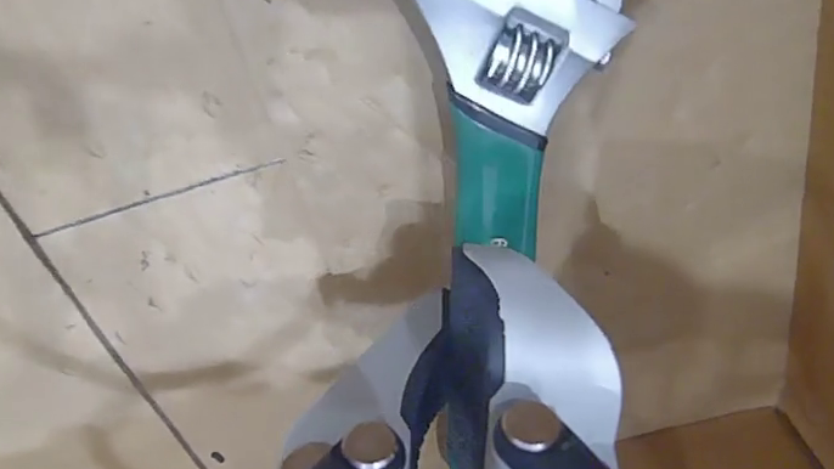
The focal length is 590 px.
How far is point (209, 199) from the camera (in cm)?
12.8
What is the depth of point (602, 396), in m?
0.10
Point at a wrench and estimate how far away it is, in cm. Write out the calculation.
Pixel: (510, 24)
Opposite edges: (433, 37), (631, 28)
Apparent size = sqrt((631 - 433)^2 + (37 - 28)^2) = 198 px
Physical size: about 3.6 cm
Depth = focal length * physical size / apparent size = 590 * 3.6 / 198 = 10.7 cm
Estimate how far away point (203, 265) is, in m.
0.14
